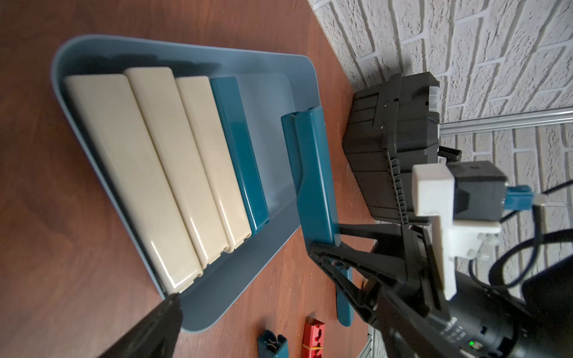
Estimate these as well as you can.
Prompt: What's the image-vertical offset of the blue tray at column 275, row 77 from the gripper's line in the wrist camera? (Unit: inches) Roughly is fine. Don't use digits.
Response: Up three inches

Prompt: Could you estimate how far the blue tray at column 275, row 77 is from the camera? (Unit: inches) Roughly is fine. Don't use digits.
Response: Eleven inches

